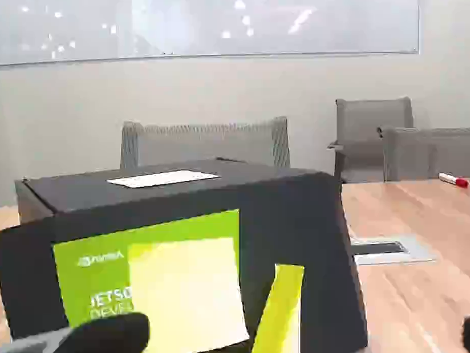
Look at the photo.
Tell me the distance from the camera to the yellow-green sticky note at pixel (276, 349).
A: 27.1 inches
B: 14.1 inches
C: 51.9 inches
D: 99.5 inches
B

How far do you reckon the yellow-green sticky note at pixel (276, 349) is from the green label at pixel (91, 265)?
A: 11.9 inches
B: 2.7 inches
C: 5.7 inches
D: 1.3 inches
C

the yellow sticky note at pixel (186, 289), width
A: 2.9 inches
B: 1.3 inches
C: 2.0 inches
A

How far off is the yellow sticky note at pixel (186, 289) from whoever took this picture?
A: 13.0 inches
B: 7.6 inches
A

